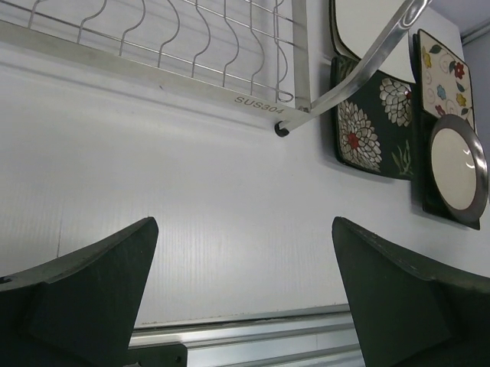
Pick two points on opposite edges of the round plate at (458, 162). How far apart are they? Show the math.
Real size ≈ 22.4 cm
Opposite edges: (444, 115), (475, 221)
Size in pixels = √((475 - 444)² + (221 - 115)²) = 110 px
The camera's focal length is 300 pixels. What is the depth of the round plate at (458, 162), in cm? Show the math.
Depth = focal length · real size / size in pixels = 300 · 22.4 / 110 = 61.1 cm
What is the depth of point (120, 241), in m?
0.11
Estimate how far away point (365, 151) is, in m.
0.50
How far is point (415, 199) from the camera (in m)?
0.58
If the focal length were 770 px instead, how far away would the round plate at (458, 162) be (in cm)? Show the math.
Depth = focal length · real size / size in pixels = 770 · 22.4 / 110 = 156.8 cm
